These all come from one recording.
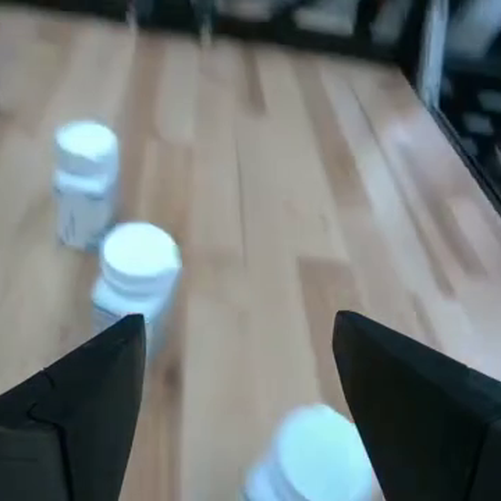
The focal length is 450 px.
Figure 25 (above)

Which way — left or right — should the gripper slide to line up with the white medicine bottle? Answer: Left.
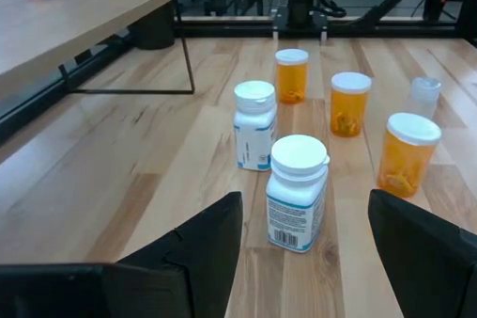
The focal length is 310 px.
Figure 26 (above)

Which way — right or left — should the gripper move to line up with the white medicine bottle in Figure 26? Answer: Right.
